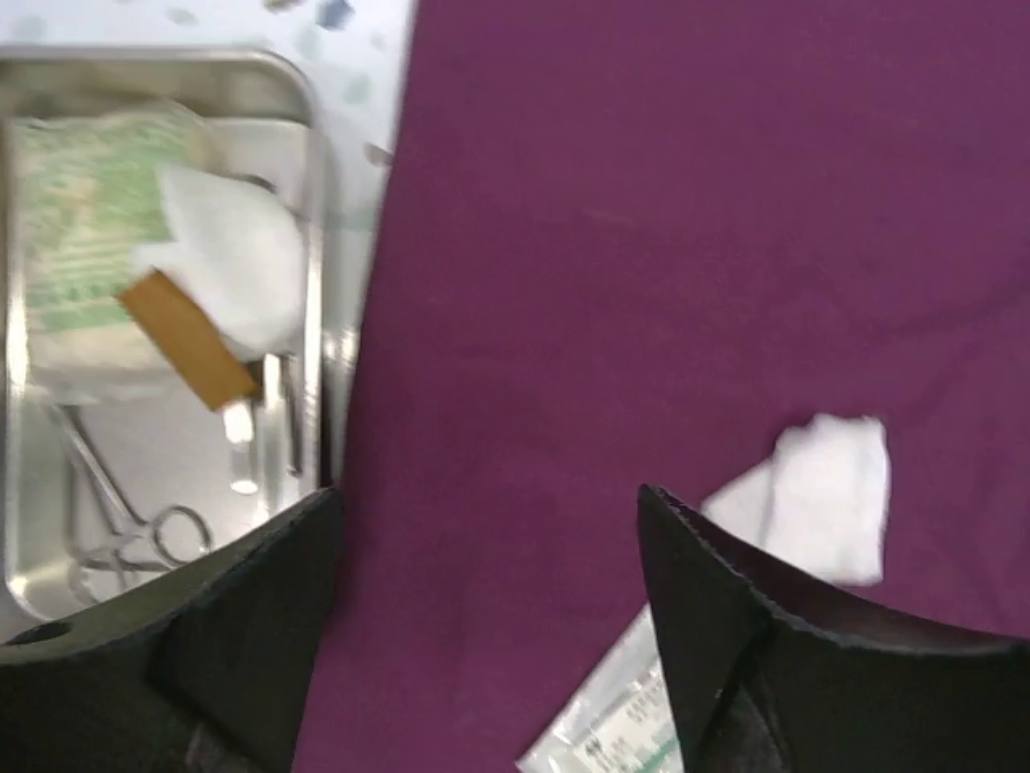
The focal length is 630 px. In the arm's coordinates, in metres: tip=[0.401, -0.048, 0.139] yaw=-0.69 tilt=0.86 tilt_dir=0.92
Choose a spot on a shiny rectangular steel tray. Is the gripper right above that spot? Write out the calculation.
Shiny rectangular steel tray: at (163, 446)
Going straight down, the gripper lands at: (514, 455)
Error right in the picture: about -0.154 m
Error up in the picture: about 0.003 m
Picture right, in the arm's axes = (cos(yaw), sin(yaw)) = (cos(-0.69), sin(-0.69)) = (0.771, -0.637)
Picture up, in the arm's axes = (-sin(yaw), cos(yaw)) = (0.637, 0.771)
Move = error right * picture right + error up * picture up = -0.154 * (0.771, -0.637) + 0.003 * (0.637, 0.771) = (-0.117, 0.100) m
Goal = tip + move = (0.401, -0.048) + (-0.117, 0.100) = (0.284, 0.052) m
Length of the move = sqrt((-0.117)^2 + 0.100^2) = 0.154 m
Lined up (within 0.02 m)? 0.154 >= 0.02, so no
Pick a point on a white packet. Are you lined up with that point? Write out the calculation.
White packet: at (617, 728)
Going straight down, the gripper lands at: (514, 455)
Error right in the picture: about 0.043 m
Error up in the picture: about -0.115 m
Picture right, in the arm's axes = (cos(yaw), sin(yaw)) = (cos(-0.69), sin(-0.69)) = (0.771, -0.637)
Picture up, in the arm's axes = (-sin(yaw), cos(yaw)) = (0.637, 0.771)
Move = error right * picture right + error up * picture up = 0.043 * (0.771, -0.637) + (-0.115) * (0.637, 0.771) = (-0.040, -0.116) m
Goal = tip + move = (0.401, -0.048) + (-0.040, -0.116) = (0.361, -0.164) m
Length of the move = sqrt((-0.040)^2 + (-0.116)^2) = 0.123 m
Lined up (within 0.02 m)? 0.123 >= 0.02, so no
